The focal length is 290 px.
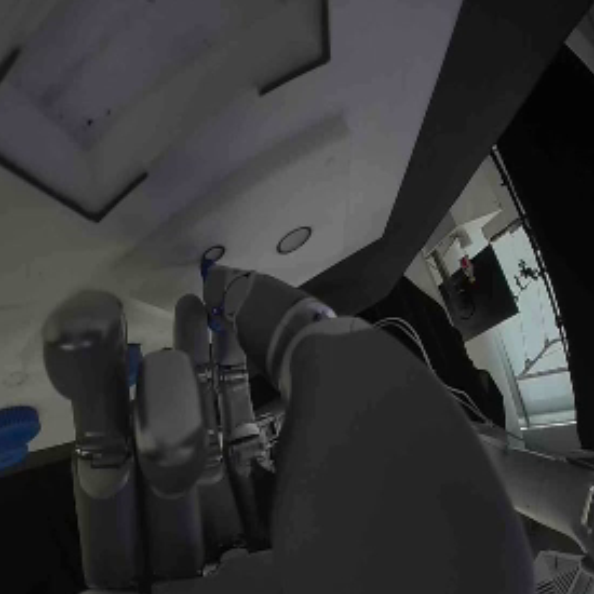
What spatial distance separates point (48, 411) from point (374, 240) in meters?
0.304

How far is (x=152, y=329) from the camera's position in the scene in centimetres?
16.7

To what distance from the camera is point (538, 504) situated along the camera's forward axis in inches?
12.20

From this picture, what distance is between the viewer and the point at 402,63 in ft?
0.330

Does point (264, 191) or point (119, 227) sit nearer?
point (119, 227)

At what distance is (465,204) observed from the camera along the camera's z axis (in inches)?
56.57

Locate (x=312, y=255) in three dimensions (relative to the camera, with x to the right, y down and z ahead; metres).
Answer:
(0.011, -0.024, 0.215)

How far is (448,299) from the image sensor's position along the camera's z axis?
1725mm

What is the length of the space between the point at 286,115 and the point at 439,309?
5.689 feet

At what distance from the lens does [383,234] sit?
27.5 centimetres

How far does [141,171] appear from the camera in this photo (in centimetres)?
6.4

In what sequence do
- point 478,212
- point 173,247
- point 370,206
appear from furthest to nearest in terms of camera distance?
point 478,212 → point 370,206 → point 173,247

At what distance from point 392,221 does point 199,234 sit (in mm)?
189

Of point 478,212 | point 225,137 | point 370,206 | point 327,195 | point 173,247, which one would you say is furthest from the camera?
point 478,212

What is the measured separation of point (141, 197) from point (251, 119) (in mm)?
41

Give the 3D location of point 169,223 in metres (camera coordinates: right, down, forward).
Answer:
(-0.049, -0.024, 0.107)

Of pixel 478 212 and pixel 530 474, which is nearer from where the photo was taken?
pixel 530 474

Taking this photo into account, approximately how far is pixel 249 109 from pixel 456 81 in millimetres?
106

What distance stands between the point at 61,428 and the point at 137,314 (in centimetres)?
16.7

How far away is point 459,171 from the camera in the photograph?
23.0 centimetres

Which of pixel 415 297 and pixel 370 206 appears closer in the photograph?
pixel 370 206

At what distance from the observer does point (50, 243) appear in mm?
78

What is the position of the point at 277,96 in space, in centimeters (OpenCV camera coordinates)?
(-0.6, -5.2, 8.8)
